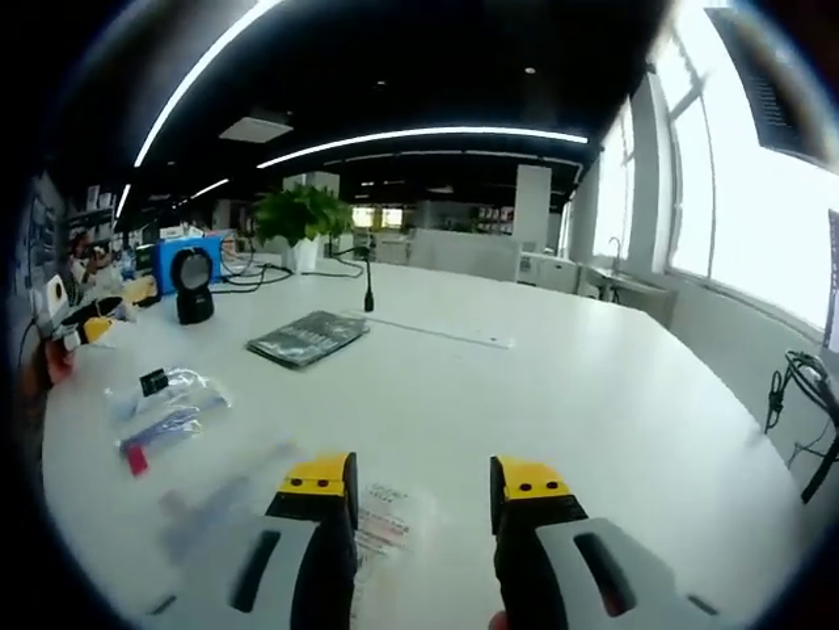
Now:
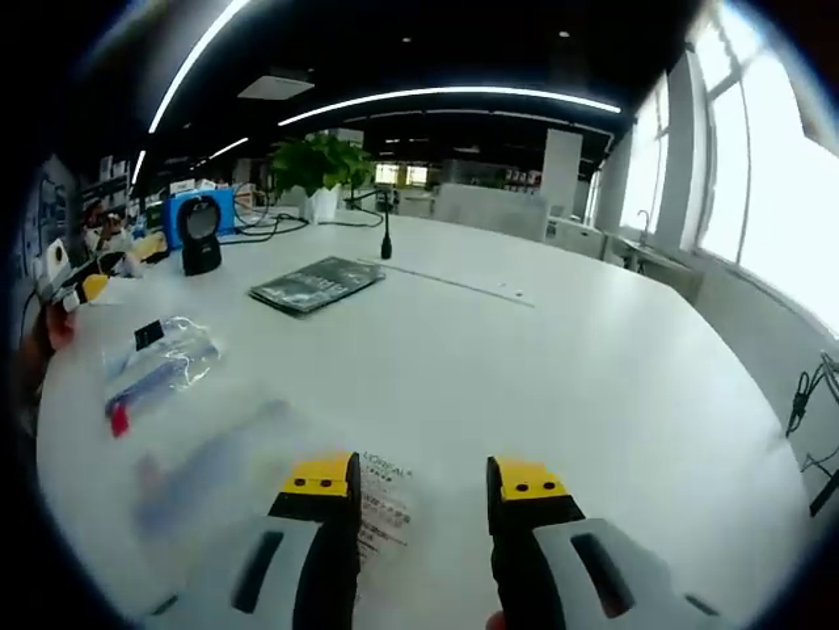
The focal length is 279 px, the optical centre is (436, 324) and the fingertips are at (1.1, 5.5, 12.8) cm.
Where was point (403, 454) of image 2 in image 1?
[402, 481]
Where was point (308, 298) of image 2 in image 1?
[303, 352]
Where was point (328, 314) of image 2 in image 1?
[322, 366]
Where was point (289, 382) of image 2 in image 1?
[295, 428]
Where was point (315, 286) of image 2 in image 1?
[308, 341]
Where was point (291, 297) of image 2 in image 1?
[287, 351]
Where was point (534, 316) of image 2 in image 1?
[516, 358]
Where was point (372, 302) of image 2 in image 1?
[362, 354]
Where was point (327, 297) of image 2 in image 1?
[319, 351]
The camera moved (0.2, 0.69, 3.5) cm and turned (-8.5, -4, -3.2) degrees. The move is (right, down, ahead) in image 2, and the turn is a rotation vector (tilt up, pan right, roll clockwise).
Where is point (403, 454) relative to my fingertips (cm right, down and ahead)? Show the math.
Same point in image 1: (402, 481)
Lens distortion: too large to triangulate
Estimated depth: about 14.1 cm
Right of the camera: about -1.8 cm
Down from the camera: about 7.2 cm
Offset = (right, down, depth) - fingertips = (-1.8, 7.2, 14.1) - (1.1, 5.5, 12.8) = (-2.9, 1.7, 1.3) cm
Between the fingers? maybe
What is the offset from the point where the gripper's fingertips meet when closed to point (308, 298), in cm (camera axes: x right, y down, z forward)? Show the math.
Same point in image 1: (303, 352)
Lens distortion: too large to triangulate
Estimated depth: about 28.3 cm
Right of the camera: about -14.0 cm
Down from the camera: about -2.8 cm
Offset = (right, down, depth) - fingertips = (-14.0, -2.8, 28.3) - (1.1, 5.5, 12.8) = (-15.1, -8.3, 15.5) cm
Between the fingers? no
